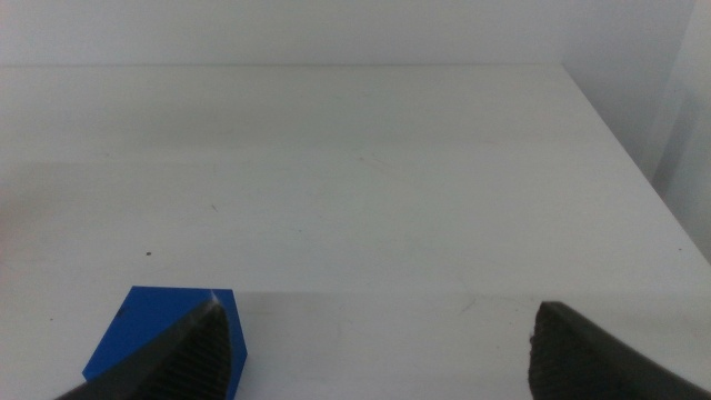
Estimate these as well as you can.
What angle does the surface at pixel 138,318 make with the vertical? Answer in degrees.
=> around 82°
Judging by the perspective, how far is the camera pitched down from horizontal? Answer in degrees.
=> around 36°
